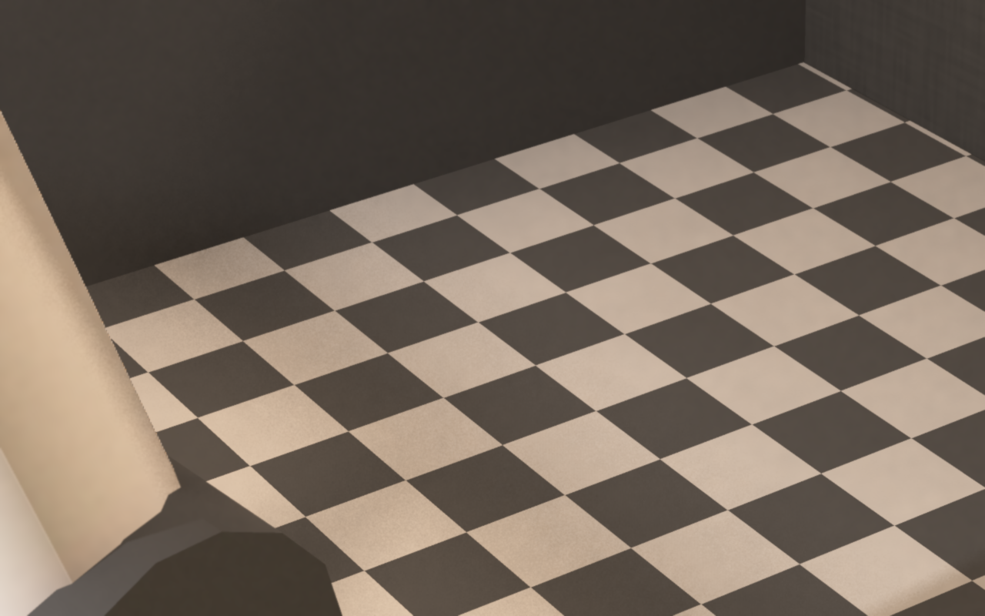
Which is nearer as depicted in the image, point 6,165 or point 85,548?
point 6,165

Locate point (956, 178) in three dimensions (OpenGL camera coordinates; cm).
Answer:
(23.1, 6.5, -149.3)

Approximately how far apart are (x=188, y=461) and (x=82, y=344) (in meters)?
0.509

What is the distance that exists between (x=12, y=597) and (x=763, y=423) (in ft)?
1.809

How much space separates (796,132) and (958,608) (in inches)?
16.84

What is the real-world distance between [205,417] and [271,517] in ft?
0.289

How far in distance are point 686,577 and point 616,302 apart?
0.227 metres

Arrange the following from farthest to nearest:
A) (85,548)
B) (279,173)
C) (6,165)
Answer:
(279,173), (85,548), (6,165)

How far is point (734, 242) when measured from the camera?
1.441 m

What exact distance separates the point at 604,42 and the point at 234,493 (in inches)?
15.24

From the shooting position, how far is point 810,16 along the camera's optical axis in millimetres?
1602

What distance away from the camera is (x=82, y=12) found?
1364 millimetres

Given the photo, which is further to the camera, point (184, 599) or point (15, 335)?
point (184, 599)

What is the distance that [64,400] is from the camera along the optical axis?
30.56 inches

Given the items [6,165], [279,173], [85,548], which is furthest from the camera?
[279,173]

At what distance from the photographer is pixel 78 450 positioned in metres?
0.785

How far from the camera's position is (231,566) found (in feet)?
2.671

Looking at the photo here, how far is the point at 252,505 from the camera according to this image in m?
1.253

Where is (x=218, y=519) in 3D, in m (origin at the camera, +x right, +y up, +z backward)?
(-0.075, -0.058, -0.817)

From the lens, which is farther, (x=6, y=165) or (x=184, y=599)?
(x=184, y=599)

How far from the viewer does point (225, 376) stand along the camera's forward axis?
1.347m

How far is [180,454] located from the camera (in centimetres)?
129.0

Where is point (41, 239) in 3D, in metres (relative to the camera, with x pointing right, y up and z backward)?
(-0.115, 0.017, -0.763)
